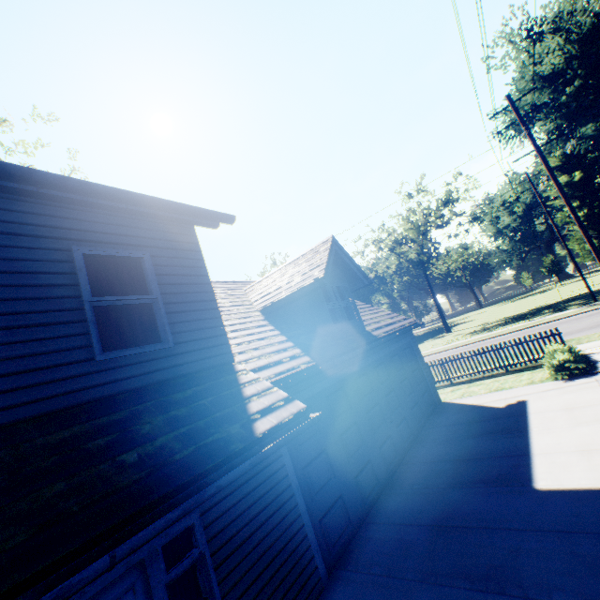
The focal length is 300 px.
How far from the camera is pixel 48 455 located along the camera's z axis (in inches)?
109

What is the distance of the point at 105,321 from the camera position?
4332 mm

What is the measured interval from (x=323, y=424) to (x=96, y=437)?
457cm

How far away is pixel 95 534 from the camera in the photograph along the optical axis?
2.21 meters

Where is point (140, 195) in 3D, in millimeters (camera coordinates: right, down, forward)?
(-2473, -1617, 4641)

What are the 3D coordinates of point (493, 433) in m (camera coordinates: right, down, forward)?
(5.31, 3.67, 8.23)

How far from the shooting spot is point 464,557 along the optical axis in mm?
4617

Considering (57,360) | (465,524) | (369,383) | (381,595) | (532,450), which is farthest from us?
(369,383)

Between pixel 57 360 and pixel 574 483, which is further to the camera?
pixel 574 483

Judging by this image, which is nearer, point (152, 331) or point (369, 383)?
point (152, 331)

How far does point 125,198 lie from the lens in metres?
4.48

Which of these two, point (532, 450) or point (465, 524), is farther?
point (532, 450)

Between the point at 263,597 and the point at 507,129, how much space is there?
49186 mm

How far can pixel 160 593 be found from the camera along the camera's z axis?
3340 mm

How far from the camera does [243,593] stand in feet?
13.1

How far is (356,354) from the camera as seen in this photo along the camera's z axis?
792 cm

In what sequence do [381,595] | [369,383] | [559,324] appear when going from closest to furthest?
[381,595], [369,383], [559,324]

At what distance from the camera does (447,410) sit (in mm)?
11375

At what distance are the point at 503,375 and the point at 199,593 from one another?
13939 millimetres

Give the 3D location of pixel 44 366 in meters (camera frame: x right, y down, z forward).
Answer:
(-2.85, 0.74, 3.35)

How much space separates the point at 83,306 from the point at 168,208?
2.08 metres

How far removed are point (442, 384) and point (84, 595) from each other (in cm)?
1567

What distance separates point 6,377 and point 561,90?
4938cm
